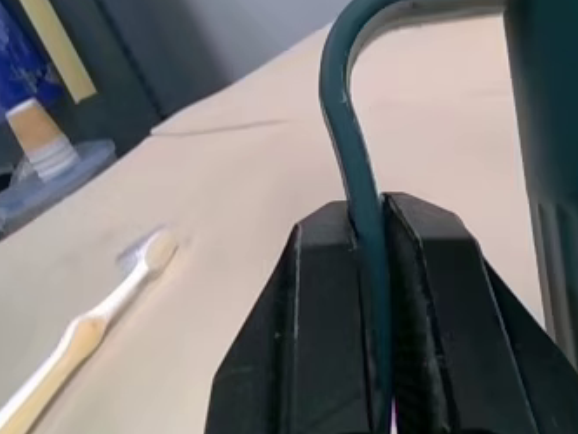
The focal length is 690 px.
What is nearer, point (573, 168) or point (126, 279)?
point (573, 168)

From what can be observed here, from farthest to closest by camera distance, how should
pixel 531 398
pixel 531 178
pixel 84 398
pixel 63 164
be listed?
pixel 63 164 → pixel 84 398 → pixel 531 178 → pixel 531 398

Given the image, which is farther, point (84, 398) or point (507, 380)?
point (84, 398)

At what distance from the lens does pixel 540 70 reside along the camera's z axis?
0.270 ft

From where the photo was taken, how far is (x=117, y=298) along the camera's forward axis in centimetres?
35.4

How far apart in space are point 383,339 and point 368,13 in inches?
1.56

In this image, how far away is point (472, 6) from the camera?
0.282 ft

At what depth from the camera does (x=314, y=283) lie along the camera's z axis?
2.88 inches

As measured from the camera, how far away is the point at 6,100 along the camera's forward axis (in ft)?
3.809

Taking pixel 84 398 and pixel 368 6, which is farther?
pixel 84 398

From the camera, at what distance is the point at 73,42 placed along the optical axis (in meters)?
1.091

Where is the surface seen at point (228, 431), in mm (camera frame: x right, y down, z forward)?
(-5, 20, 64)

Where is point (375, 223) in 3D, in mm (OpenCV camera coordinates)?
(10, 1, 81)

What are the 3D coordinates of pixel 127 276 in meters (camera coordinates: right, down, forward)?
(-0.086, 0.031, 0.374)

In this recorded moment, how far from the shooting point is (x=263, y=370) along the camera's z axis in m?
0.067

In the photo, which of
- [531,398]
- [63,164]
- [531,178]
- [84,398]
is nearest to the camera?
[531,398]

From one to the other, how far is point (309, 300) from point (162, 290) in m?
0.300

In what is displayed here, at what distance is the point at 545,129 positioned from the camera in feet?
0.273

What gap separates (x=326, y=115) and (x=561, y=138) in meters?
0.029

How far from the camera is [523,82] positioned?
0.286 feet

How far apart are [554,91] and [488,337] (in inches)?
1.26

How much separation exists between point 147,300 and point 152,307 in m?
0.012

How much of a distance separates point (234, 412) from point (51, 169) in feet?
3.476
